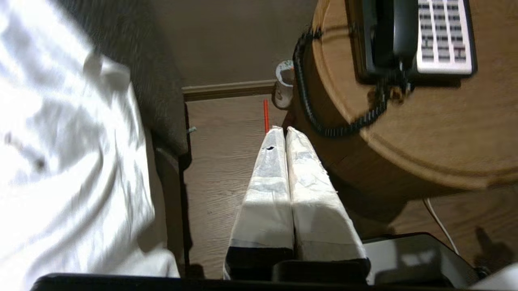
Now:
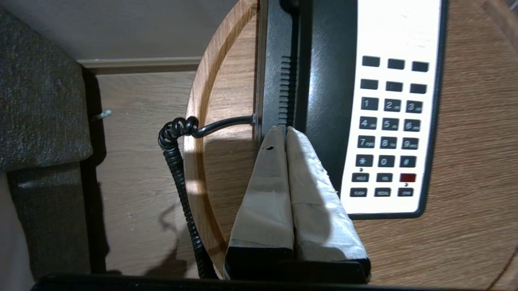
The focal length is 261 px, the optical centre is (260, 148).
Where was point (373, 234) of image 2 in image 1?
[443, 101]
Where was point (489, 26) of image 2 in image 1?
out of view
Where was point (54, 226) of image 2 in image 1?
[168, 192]
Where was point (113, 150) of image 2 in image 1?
[196, 157]
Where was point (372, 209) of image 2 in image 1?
[438, 71]
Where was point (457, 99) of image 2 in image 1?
[485, 20]
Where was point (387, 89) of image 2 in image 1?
out of view
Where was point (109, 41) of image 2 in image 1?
[205, 67]
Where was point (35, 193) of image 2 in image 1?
[161, 160]
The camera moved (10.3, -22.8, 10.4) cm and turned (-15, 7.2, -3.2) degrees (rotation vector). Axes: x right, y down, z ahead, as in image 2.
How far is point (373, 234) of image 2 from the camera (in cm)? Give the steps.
Same point in image 1: (443, 101)
Lens distortion: small
With the camera's turn undone = (443, 101) rotated by (15, -7.2, 3.2) degrees = (414, 42)
Parallax in y = 42 - 234 = -192 px
Pixels from centre = 42 - 148 = -106 px
Depth = (focal length · move down - pixels from centre · move ahead) / parallax = (261 · (-22.8) - (-106) · 10.4) / (-192) = (-5950.8 - (-1102.4)) / (-192) = -4848.4 / (-192) = 25.3 cm
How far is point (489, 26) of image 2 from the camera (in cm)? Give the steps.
Same point in image 1: out of view, so can't triangulate
Depth by eye ≈ 27.5 cm
